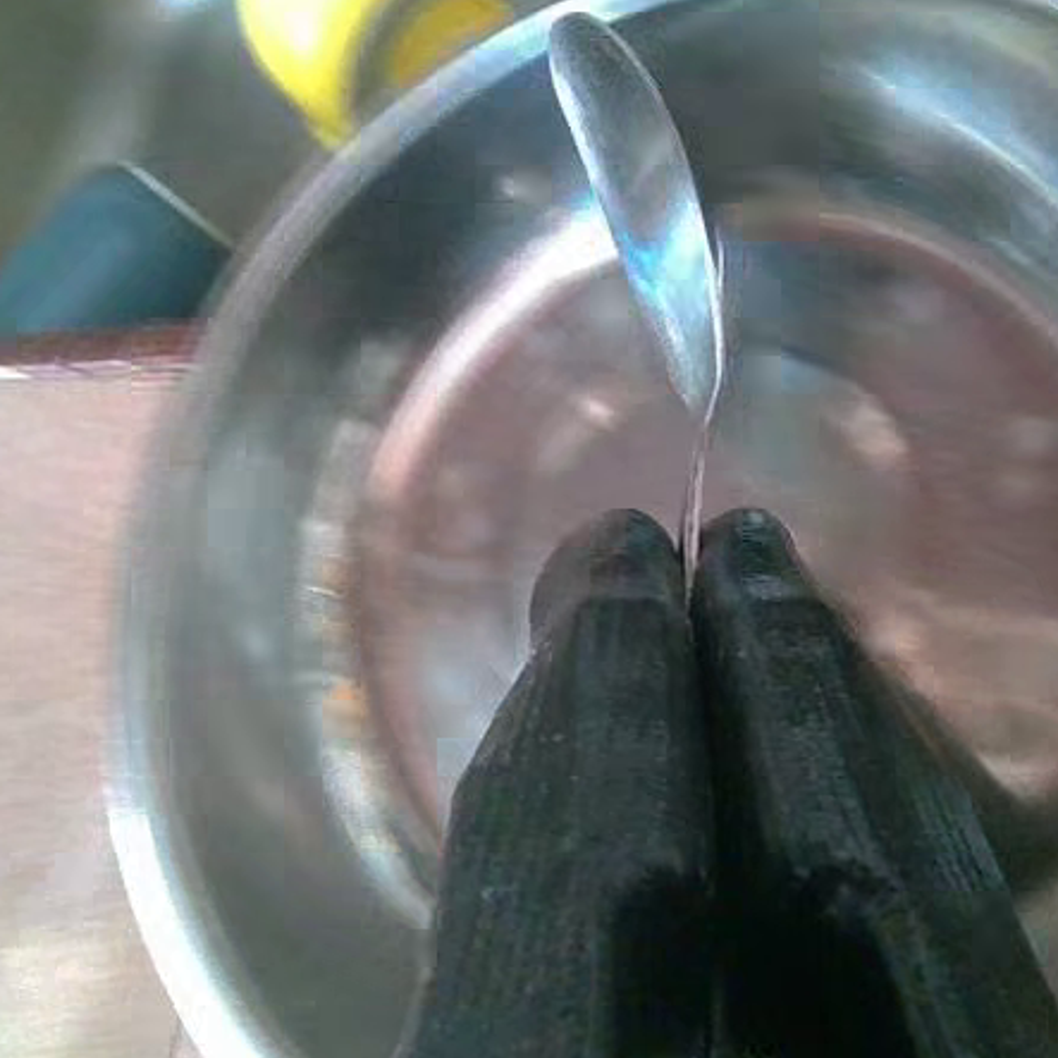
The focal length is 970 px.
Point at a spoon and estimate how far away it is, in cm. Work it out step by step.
Pixel: (643, 201)
Endpoints: (632, 292), (721, 267)
Span in pixels = sqrt((721 - 632)**2 + (292 - 267)**2) = 92 px
True span ~ 1.2 cm
Depth = focal length * true span / span in pixels = 970 * 1.2 / 92 = 12.7 cm
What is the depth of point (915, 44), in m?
0.126
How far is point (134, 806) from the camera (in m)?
0.126
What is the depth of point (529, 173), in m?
0.147
